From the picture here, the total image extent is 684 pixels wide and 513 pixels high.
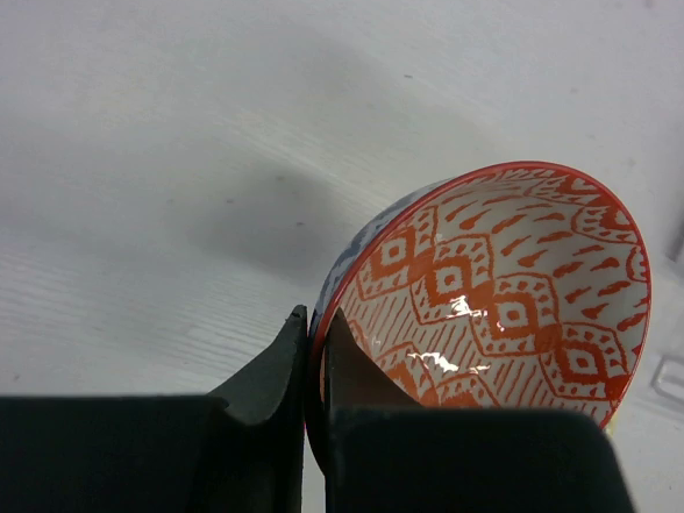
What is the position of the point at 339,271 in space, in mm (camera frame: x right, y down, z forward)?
(-1, 4, 117)

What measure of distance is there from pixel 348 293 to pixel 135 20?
164 mm

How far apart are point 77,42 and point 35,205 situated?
0.245ft

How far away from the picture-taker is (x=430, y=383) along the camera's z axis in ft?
0.570

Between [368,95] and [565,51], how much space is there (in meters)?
0.142

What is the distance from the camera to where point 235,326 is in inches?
9.59

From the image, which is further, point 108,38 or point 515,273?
point 108,38

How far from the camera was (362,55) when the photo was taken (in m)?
0.245

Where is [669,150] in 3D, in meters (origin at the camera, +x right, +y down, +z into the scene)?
(0.245, -0.079, 0.337)

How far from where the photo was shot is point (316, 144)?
0.244 meters

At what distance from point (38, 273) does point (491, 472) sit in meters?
0.233

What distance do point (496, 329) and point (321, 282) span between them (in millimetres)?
110

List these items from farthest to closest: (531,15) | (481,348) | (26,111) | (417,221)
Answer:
(531,15) > (26,111) > (481,348) > (417,221)

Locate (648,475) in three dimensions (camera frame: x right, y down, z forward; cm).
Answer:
(27.2, 19.4, 39.4)

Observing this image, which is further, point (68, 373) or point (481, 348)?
point (68, 373)

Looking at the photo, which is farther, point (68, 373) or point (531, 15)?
point (531, 15)

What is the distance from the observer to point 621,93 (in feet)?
1.022

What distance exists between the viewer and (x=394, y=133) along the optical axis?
0.848ft

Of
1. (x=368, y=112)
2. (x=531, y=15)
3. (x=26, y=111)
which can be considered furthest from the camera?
(x=531, y=15)

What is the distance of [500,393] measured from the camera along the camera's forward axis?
6.80 inches

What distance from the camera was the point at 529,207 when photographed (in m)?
0.148

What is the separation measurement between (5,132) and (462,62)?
235mm

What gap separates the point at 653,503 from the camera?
1.323 feet
